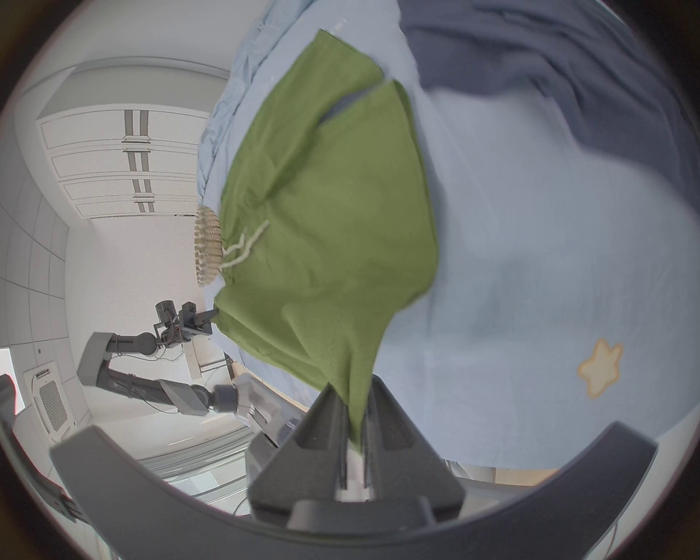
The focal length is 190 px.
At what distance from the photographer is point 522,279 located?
8.5 cm

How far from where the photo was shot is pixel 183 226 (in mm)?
2007

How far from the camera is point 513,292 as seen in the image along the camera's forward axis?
0.292ft

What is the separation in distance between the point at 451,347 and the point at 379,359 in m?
0.066

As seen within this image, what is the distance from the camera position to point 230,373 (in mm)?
3007

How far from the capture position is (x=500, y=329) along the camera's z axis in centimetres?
9.5

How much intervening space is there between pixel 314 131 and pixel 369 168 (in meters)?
0.089

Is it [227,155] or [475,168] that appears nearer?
[475,168]

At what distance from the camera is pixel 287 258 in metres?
0.221

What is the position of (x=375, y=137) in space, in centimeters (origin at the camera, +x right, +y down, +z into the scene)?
(2.1, -11.3, 12.6)

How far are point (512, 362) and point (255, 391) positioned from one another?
52.7 cm

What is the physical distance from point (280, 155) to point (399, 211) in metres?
0.164

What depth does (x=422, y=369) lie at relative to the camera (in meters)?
0.134

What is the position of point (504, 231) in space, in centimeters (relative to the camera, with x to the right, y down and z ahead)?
(9.1, -2.9, 8.9)

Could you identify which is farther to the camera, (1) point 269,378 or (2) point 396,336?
(1) point 269,378

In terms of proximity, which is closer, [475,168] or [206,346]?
[475,168]

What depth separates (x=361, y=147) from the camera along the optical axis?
0.136 m

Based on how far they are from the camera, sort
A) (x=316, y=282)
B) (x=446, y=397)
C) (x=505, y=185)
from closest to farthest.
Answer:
(x=505, y=185) → (x=446, y=397) → (x=316, y=282)

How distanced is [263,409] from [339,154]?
0.494 metres

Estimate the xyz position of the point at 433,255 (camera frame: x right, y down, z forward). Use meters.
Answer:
(0.055, -0.017, 0.117)

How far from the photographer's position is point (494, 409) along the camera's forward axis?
9.6cm

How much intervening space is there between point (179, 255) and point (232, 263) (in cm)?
289.3

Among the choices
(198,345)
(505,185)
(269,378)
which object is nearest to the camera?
(505,185)
